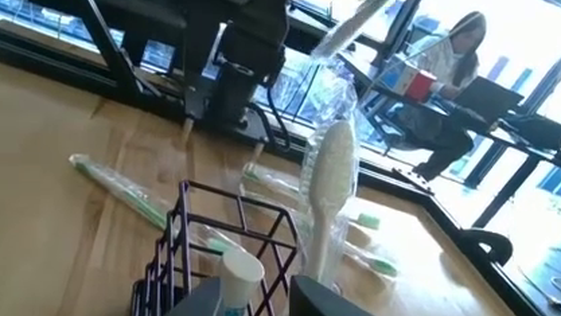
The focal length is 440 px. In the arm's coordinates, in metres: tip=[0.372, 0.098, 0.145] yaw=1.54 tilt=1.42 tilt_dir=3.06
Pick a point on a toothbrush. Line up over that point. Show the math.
Toothbrush: at (334, 176)
Spot straight below the gripper: below the picture
Error right in the picture ≈ 0.023 m
Error up in the picture ≈ 0.047 m
Picture right, in the arm's axes = (cos(yaw), sin(yaw)) = (cos(1.54), sin(1.54)) = (0.031, 1.000)
Picture up, in the arm's axes = (-sin(yaw), cos(yaw)) = (-1.000, 0.031)
Move = error right · picture right + error up · picture up = 0.023 · (0.031, 1.000) + 0.047 · (-1.000, 0.031) = (-0.046, 0.024) m
Goal = tip + move = (0.372, 0.098) + (-0.046, 0.024) = (0.326, 0.122) m
Distance to move = √((-0.046)² + 0.024²) = 0.052 m
Lined up to begin with (within 0.02 m)? 0.052 ≥ 0.02, so no
